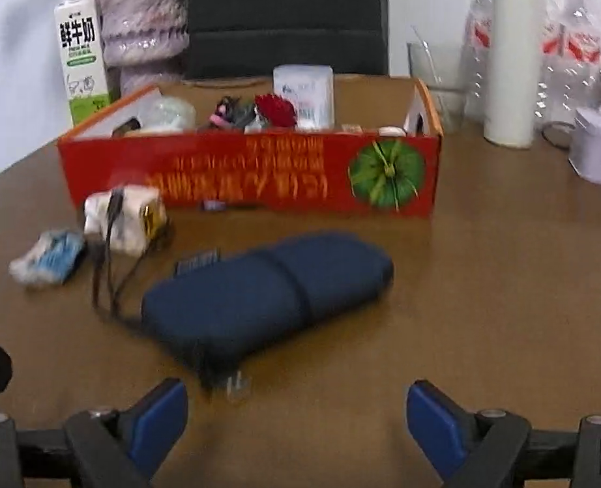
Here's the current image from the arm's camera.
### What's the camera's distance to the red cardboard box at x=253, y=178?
about 382 mm

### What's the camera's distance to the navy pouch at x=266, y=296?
about 243 mm

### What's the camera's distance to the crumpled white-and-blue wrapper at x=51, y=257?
about 321 mm

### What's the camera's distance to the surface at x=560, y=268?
about 313 mm

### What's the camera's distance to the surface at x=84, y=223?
about 404 mm

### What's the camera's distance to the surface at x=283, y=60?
about 585 mm

